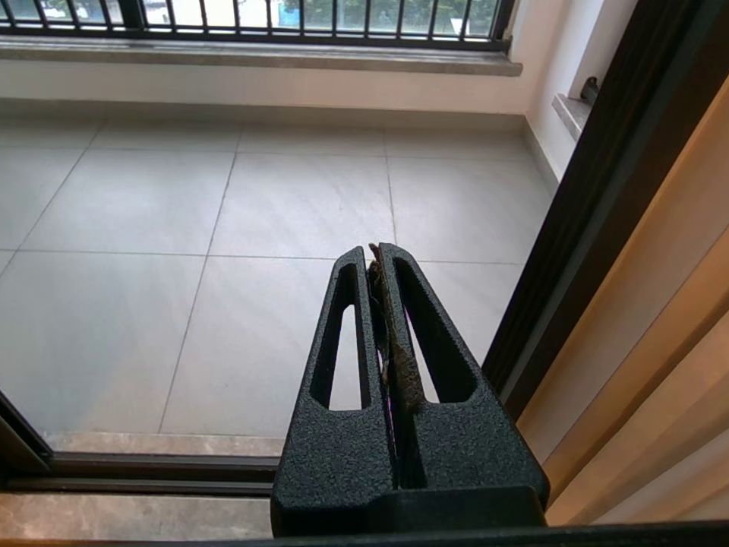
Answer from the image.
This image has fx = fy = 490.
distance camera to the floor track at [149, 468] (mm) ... 998
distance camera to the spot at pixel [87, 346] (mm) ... 1238
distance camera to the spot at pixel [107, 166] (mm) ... 1780
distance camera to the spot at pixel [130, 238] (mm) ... 1526
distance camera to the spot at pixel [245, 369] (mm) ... 1237
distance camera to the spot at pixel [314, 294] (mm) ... 1419
